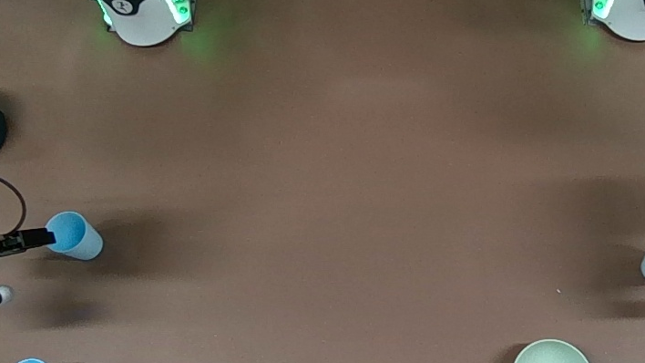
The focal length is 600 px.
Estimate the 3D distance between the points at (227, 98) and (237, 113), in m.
0.04
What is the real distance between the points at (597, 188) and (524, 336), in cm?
32.2
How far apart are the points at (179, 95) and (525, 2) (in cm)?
76.2
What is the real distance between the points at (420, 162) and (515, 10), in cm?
41.7
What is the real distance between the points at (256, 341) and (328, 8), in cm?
71.5
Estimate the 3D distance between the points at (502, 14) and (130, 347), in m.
1.00
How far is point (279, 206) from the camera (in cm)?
115.2
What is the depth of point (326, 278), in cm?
109.8
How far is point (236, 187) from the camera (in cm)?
116.5
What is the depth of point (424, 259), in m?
1.10
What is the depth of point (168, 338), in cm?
106.5
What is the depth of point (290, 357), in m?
1.05
